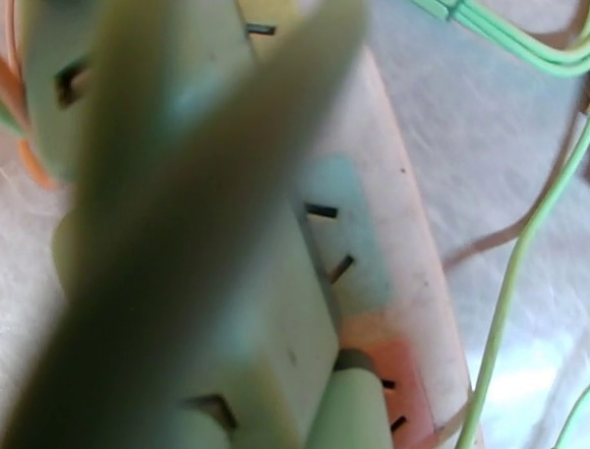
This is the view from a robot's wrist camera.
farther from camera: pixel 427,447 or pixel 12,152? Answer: pixel 12,152
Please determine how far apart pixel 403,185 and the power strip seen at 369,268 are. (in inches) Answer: 0.7in
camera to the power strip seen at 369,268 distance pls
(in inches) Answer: 3.5in
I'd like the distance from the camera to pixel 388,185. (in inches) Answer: 3.5in
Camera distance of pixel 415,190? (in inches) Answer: 3.5in
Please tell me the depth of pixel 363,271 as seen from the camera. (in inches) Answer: 3.5in
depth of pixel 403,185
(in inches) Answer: 3.5in
